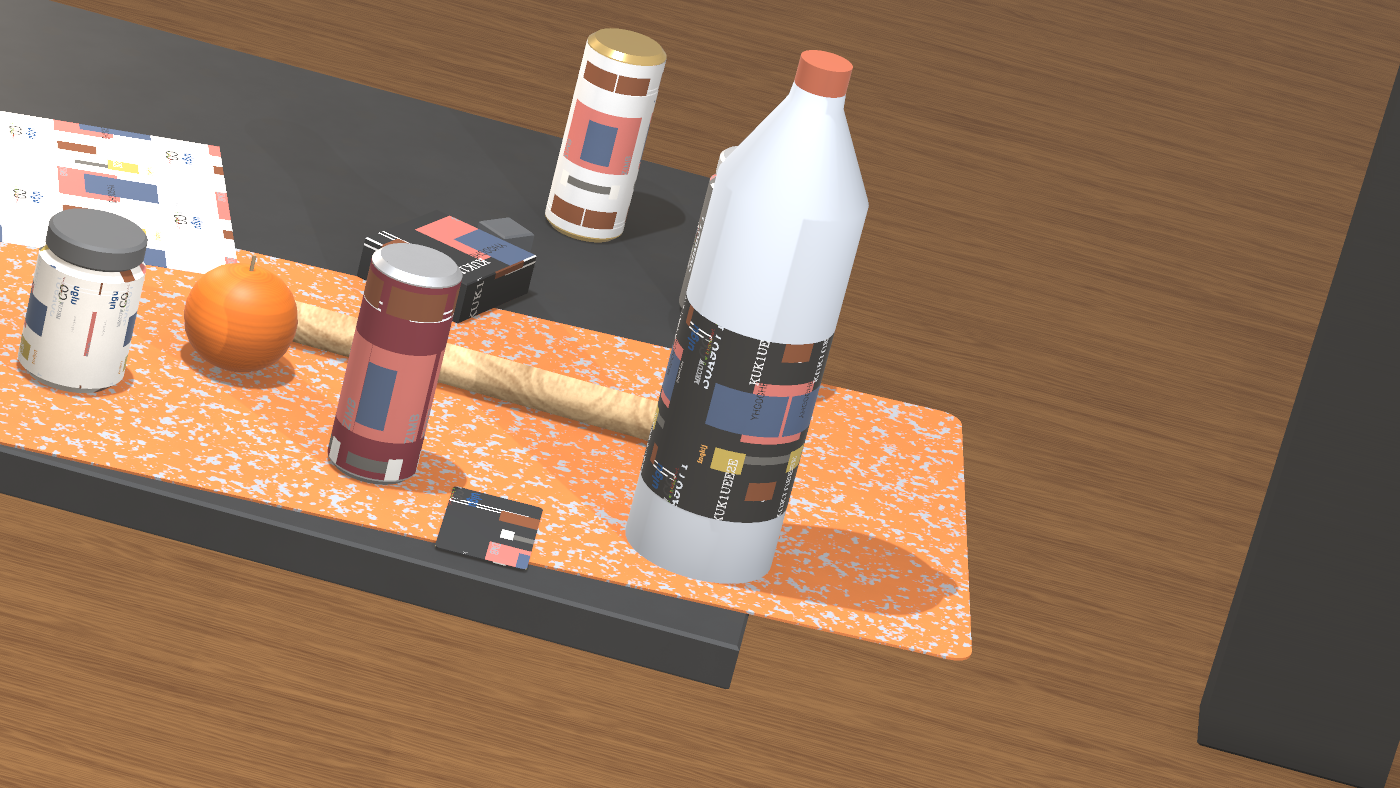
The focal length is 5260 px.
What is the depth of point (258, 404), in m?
3.107
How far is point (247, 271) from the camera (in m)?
3.122
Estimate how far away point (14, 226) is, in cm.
325.7
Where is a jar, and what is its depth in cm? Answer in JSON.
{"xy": [84, 301], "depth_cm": 303.1}
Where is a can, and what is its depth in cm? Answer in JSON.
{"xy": [605, 135], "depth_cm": 342.4}
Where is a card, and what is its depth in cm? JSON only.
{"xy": [489, 528], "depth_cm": 302.7}
